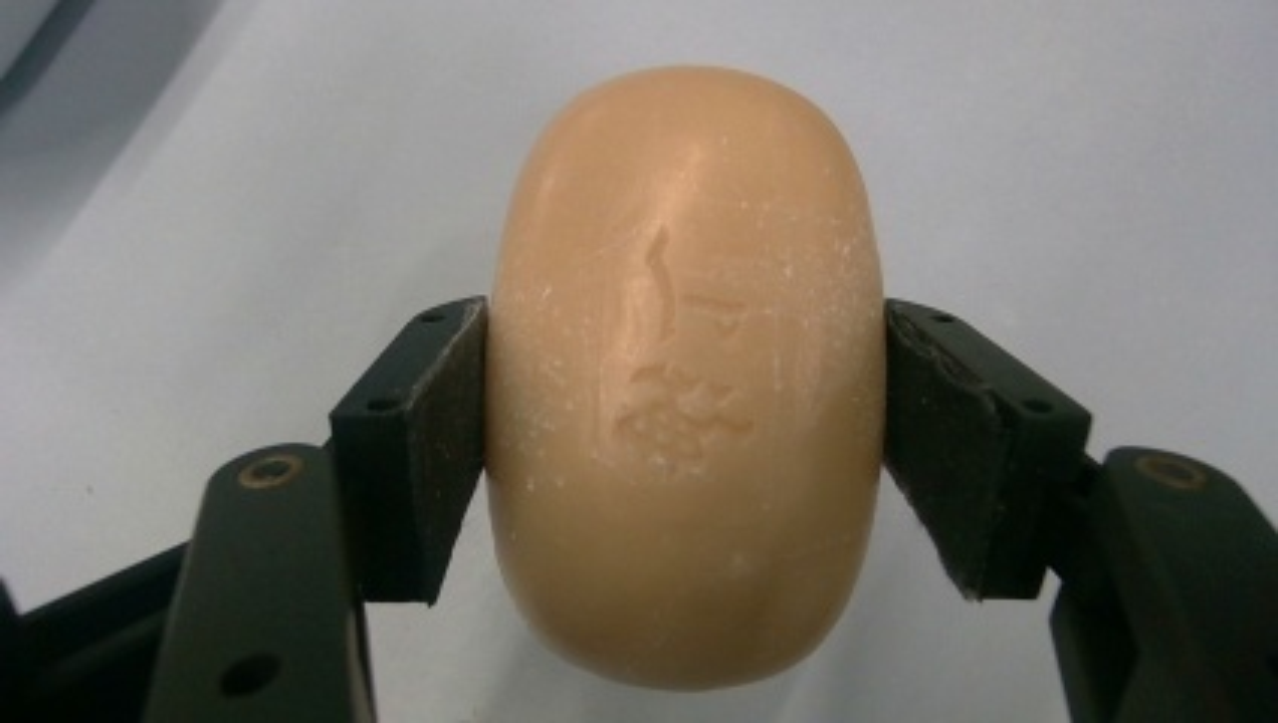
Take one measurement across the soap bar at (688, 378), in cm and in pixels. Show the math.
True span: about 5.7 cm
Opposite edges: (486, 378), (881, 378)
Apparent span = 881 - 486 = 395 px
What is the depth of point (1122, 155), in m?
0.156
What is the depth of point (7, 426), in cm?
15.9
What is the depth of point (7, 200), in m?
0.168
